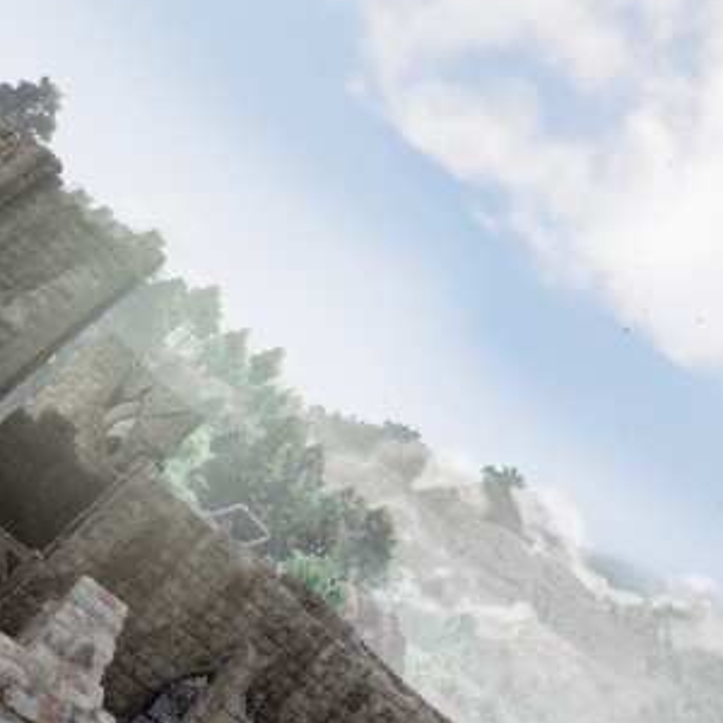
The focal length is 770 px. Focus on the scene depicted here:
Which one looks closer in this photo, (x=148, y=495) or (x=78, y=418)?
(x=148, y=495)

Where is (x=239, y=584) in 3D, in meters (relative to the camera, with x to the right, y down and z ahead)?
(-3.23, 6.31, 24.64)

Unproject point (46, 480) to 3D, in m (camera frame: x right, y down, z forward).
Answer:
(-12.78, 4.66, 36.63)

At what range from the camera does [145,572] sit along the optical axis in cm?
2407

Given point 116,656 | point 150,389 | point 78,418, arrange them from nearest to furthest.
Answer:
point 116,656, point 78,418, point 150,389

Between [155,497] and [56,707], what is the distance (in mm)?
17356

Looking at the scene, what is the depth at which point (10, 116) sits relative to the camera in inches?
2941

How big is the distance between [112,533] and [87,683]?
638 inches

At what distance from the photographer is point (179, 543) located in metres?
24.3

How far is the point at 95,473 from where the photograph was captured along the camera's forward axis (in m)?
37.0

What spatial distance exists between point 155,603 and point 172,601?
0.44 m

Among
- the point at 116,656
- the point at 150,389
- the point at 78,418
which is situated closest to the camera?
the point at 116,656

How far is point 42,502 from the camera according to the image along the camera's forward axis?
36534 mm

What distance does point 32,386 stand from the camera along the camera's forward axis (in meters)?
78.4

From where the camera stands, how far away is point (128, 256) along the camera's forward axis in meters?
30.2

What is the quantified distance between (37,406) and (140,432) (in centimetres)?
461

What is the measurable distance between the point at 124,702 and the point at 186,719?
3.64 metres

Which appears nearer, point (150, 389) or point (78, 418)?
point (78, 418)

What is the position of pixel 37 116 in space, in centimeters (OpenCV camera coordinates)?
(-2894, -2319, 7538)

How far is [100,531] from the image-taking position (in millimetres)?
23590

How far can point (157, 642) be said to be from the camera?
2399 centimetres

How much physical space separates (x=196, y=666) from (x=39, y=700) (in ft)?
60.3
